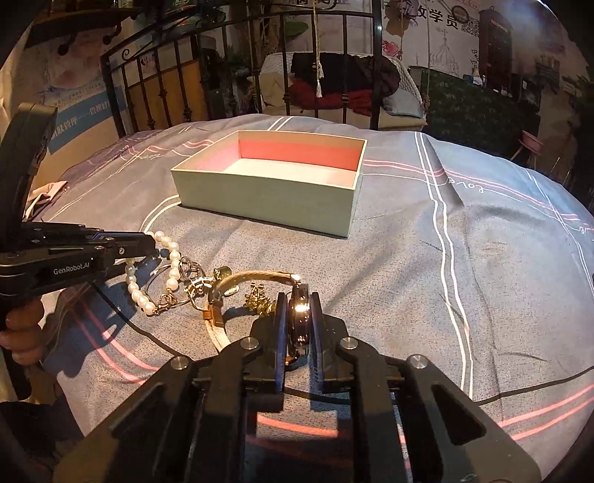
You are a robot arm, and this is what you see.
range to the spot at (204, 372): 64 mm.
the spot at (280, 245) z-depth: 194 mm.
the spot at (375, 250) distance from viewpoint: 178 mm.
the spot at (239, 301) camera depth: 153 mm.
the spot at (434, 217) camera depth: 212 mm.
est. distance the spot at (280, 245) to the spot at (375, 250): 80 mm.
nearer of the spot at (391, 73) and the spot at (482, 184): The spot at (482, 184).
